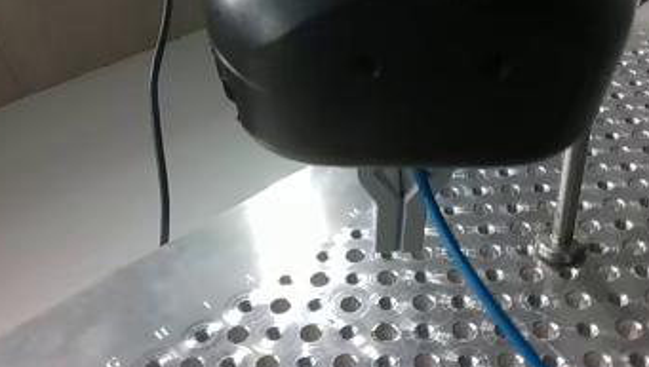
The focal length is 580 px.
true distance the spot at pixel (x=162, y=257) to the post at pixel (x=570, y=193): 0.18 metres.
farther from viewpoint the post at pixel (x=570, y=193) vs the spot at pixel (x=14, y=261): The spot at pixel (x=14, y=261).
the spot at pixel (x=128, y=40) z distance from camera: 2.44 metres.
